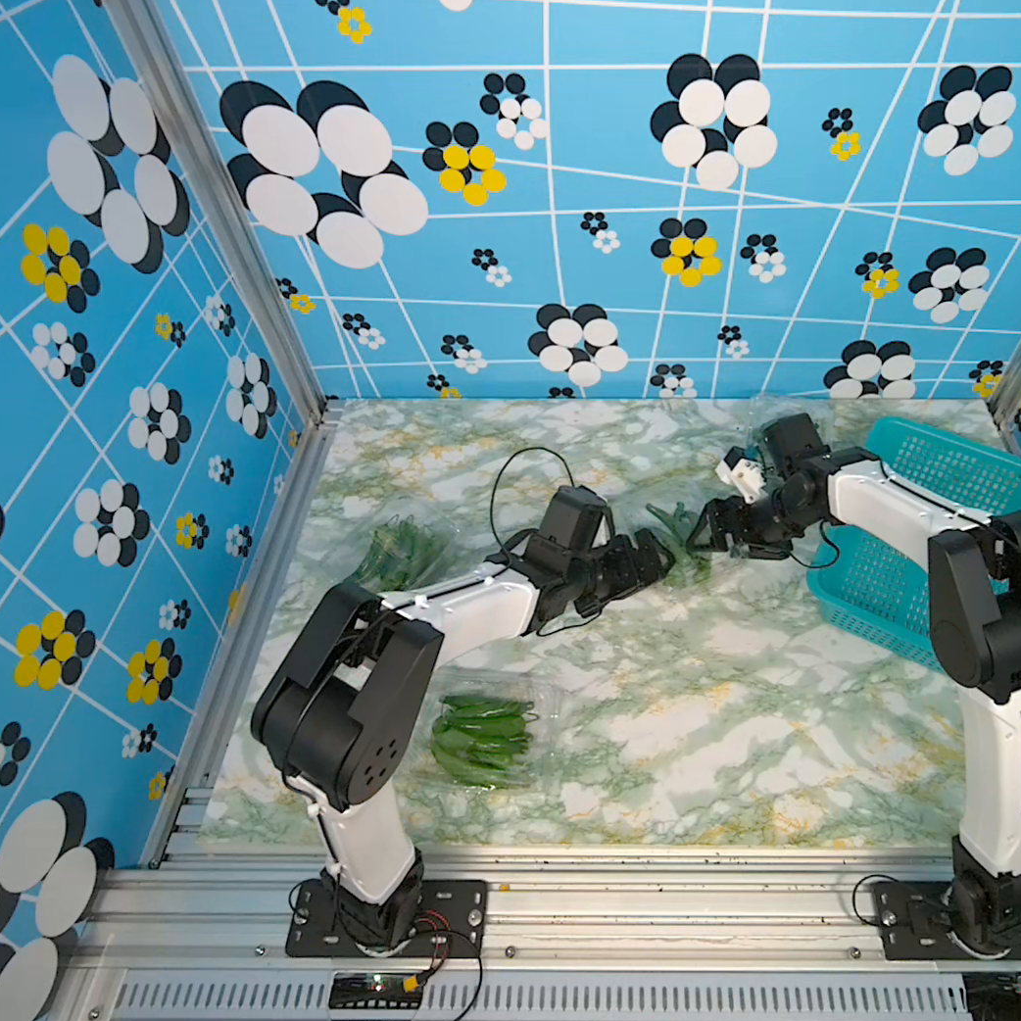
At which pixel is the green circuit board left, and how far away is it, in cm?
(346, 987), 73.2 cm
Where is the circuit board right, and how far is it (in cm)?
(993, 996), 71.3 cm
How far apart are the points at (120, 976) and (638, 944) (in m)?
0.524
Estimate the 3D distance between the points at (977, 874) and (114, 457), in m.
0.960
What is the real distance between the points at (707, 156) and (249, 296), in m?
0.679
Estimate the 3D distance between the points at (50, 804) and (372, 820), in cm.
38.8
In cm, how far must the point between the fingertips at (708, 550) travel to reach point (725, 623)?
10.1
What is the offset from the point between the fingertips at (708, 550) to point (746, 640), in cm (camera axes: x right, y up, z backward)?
4.5, -11.7, 3.2
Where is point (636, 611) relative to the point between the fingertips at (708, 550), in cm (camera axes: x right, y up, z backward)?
-10.0, -8.4, 0.5
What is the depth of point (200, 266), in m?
0.949
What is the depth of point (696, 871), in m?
0.806
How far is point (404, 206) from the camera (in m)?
0.986
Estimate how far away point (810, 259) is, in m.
1.059
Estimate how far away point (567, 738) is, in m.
0.877
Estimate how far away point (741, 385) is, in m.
1.240
